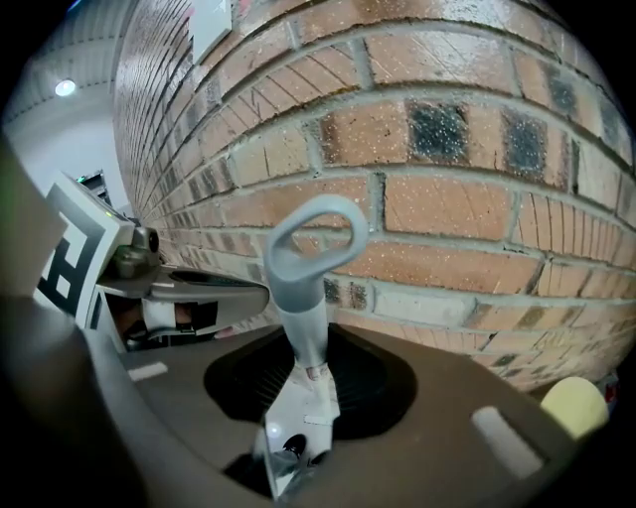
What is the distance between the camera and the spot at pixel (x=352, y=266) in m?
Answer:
0.166 meters.
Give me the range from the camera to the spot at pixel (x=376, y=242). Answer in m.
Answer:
0.140 meters.
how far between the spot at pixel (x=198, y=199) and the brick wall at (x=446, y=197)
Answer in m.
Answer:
0.381 meters.
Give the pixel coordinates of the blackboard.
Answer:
No blackboard in view.
